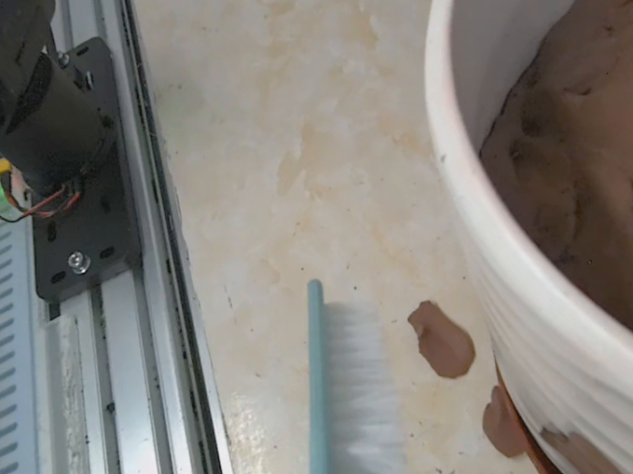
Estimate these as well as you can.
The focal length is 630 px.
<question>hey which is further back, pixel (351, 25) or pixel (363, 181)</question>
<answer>pixel (351, 25)</answer>
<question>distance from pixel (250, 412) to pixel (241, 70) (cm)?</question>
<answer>21.7</answer>
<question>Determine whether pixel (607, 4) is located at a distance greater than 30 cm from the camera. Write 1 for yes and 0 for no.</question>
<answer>0</answer>
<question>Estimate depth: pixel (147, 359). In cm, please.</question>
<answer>35.1</answer>
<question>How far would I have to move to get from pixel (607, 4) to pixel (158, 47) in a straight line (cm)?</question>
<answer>34.1</answer>
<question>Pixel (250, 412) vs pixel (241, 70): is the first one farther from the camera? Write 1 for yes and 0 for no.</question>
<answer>0</answer>
